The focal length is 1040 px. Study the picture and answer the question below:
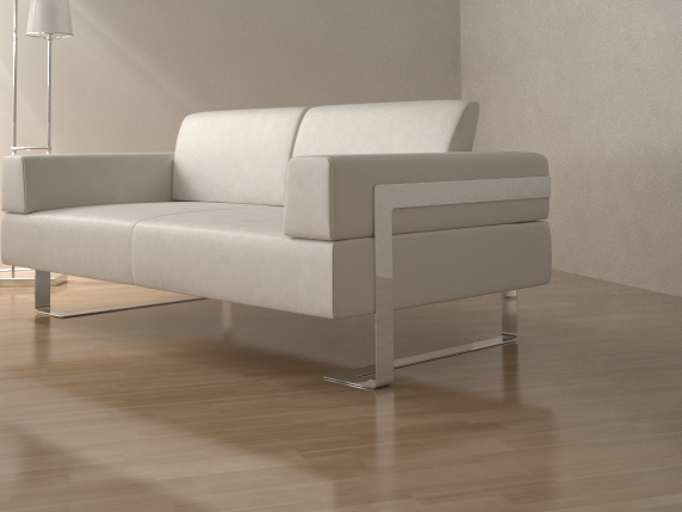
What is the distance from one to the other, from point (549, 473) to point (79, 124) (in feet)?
12.6

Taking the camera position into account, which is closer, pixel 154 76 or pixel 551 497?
pixel 551 497

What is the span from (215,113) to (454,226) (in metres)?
1.47

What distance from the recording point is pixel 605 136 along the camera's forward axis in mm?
4541

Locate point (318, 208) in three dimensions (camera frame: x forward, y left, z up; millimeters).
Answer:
(2558, 54, 117)

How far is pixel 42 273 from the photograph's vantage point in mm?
3960

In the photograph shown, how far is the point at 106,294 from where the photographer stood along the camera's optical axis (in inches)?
173

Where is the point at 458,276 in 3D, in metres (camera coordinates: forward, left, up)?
(2.86, -0.32, -0.05)

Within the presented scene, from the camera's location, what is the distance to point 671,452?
212 centimetres

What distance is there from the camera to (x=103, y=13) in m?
5.24

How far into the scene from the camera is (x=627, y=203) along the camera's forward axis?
442cm

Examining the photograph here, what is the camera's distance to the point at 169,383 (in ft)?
9.09

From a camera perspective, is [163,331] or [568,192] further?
[568,192]

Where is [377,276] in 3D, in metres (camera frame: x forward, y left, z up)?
(2.64, -0.09, -0.05)

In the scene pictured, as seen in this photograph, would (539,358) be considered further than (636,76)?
No

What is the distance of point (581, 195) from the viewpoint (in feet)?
15.6

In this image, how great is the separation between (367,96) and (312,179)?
128 inches

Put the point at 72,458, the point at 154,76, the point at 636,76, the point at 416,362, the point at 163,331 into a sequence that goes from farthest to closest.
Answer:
the point at 154,76, the point at 636,76, the point at 163,331, the point at 416,362, the point at 72,458

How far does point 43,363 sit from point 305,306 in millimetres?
876

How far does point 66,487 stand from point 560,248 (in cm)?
340

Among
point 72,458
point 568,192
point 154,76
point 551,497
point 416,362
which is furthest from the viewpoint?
point 154,76

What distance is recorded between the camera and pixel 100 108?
208 inches

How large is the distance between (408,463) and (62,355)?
1.43m
